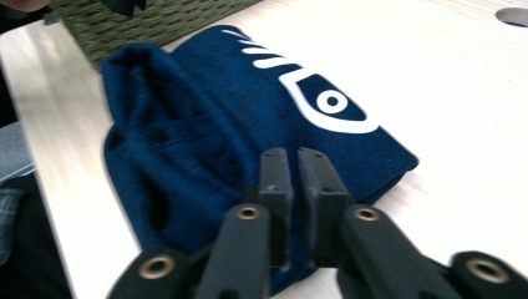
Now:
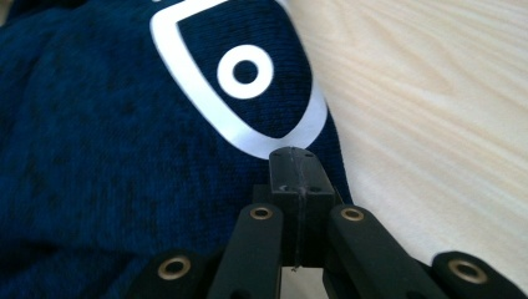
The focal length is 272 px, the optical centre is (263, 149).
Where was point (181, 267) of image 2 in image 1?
on the gripper
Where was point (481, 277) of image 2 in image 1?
on the gripper
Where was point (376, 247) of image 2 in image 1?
on the gripper
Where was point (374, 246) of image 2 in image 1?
on the gripper
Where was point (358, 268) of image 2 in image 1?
on the gripper
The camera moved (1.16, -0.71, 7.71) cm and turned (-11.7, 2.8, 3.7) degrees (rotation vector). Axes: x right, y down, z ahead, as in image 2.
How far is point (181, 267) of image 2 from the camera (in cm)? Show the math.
Same point in image 1: it moves with the camera, so can't triangulate
Depth: about 5.7 cm
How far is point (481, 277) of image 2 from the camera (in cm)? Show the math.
Same point in image 1: it moves with the camera, so can't triangulate
Depth: about 5.1 cm
